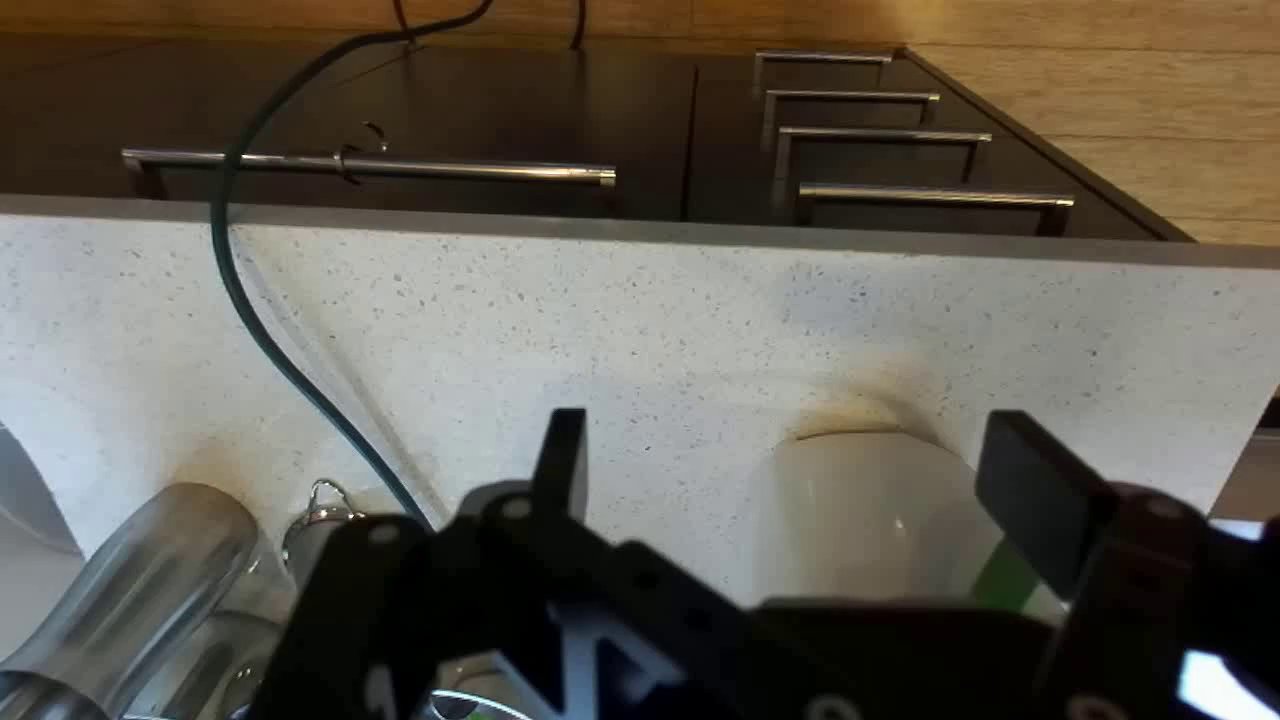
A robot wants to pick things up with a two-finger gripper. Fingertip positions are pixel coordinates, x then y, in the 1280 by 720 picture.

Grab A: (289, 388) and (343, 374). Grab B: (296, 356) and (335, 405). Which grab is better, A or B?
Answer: A

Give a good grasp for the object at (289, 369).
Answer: [[259, 365], [328, 341]]

